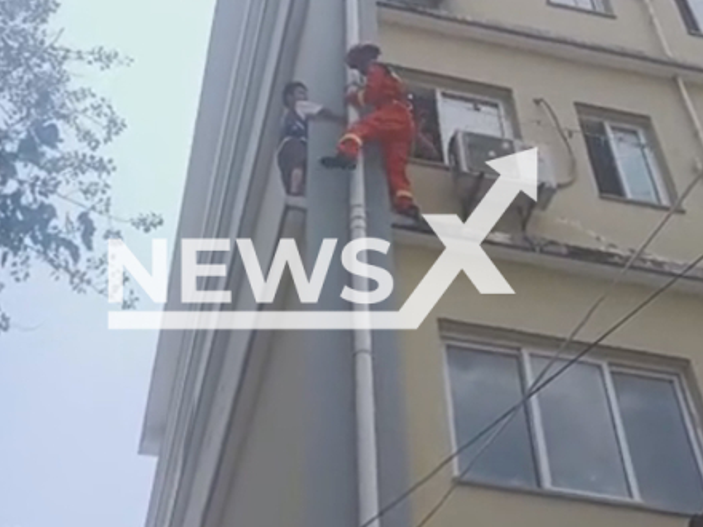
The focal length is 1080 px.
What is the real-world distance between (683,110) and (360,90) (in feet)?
10.7

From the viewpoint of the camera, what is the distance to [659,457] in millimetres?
6933

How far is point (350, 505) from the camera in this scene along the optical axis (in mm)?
5924

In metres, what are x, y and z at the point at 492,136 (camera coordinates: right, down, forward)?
(1.12, -1.01, 8.61)

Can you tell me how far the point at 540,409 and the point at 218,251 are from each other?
7222 millimetres

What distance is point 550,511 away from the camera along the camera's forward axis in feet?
20.6

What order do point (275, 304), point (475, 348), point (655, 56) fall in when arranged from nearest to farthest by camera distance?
point (475, 348) → point (275, 304) → point (655, 56)

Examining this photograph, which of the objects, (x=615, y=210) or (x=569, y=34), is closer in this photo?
(x=615, y=210)

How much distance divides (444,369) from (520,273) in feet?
3.67

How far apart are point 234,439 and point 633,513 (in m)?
4.42

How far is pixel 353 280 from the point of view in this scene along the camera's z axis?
6.94 meters

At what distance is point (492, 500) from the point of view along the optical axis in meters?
6.22

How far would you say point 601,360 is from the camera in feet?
23.9

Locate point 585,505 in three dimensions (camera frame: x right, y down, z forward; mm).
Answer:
(1372, 1419, 6379)

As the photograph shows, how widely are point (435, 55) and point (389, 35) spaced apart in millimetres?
447

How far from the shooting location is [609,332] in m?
7.06

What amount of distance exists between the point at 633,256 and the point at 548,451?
67.9 inches

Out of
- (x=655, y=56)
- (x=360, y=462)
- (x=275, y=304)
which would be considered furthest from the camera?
(x=655, y=56)

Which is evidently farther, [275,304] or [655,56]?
[655,56]

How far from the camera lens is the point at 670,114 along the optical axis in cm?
967

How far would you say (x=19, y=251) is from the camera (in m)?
6.80

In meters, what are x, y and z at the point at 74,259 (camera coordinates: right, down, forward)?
(-1.82, -0.03, 7.04)
